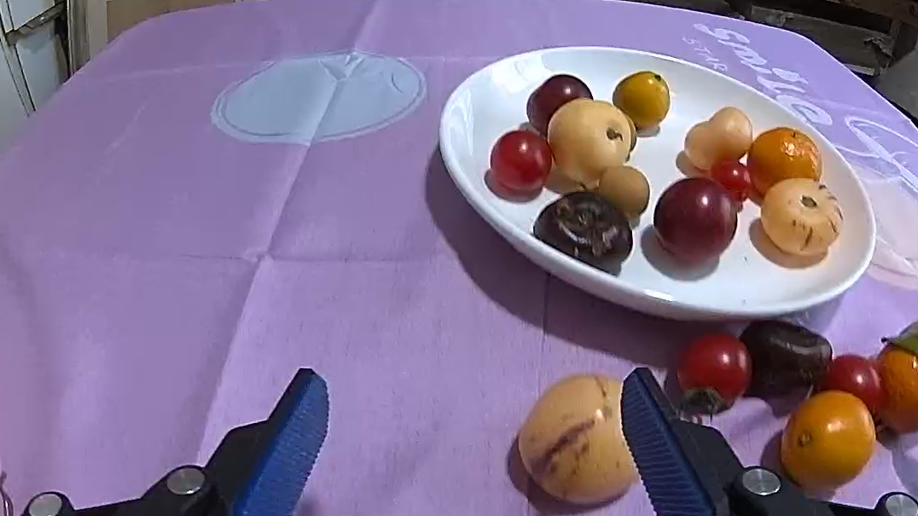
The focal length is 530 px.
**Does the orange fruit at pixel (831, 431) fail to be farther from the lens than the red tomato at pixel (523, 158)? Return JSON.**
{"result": "yes"}

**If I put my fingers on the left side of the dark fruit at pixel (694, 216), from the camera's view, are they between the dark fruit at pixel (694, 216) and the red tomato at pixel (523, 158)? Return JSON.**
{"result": "yes"}

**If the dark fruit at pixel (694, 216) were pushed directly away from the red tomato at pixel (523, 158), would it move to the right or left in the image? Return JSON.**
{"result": "right"}

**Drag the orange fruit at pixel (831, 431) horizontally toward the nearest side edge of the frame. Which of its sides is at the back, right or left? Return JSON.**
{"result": "left"}

